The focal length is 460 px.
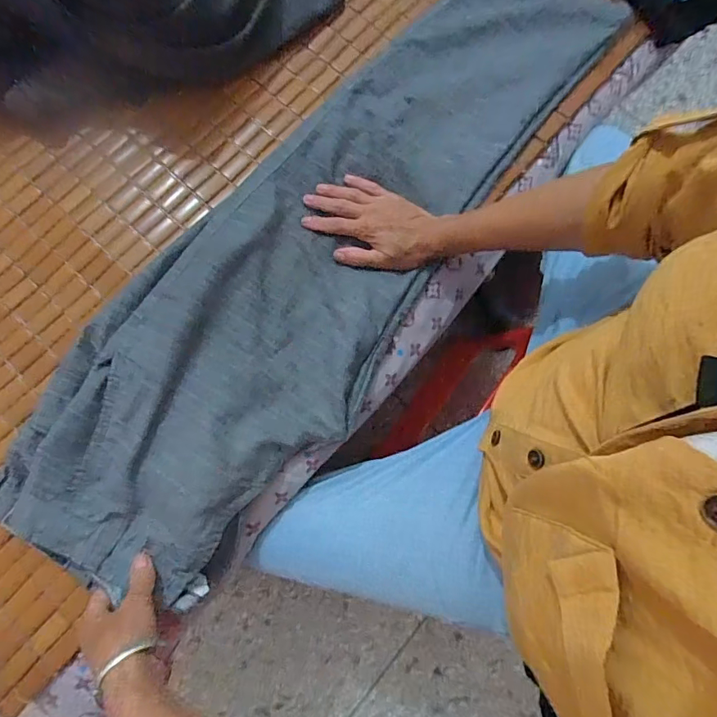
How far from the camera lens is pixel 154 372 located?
43.9cm

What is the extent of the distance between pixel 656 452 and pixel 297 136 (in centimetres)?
51.0

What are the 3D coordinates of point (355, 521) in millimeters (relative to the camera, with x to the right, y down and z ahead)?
(-6, 165, 473)

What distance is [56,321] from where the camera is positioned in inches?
19.58

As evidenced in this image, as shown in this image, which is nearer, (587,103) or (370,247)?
(370,247)

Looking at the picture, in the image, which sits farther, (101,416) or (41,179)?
(41,179)

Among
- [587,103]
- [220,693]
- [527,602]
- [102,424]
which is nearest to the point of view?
[527,602]

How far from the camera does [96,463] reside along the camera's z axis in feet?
1.426

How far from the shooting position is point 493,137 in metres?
0.558

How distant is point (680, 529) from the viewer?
0.583ft

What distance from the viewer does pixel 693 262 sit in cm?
24.7

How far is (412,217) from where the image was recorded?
1.695 ft

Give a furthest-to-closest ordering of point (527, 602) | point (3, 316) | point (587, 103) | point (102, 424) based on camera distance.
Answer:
point (587, 103) → point (3, 316) → point (102, 424) → point (527, 602)

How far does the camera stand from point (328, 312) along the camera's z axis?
510 mm

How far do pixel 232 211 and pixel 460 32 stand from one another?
0.366 meters

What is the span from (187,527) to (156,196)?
1.268ft

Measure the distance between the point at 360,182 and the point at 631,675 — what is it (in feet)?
1.639

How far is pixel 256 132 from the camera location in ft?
1.868

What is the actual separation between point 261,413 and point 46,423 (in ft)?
0.714

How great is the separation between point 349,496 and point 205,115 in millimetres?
491

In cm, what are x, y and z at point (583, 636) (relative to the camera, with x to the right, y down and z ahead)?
(8.9, 11.1, 19.6)

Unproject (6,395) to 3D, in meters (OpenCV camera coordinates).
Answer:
(-0.389, 0.041, 0.476)
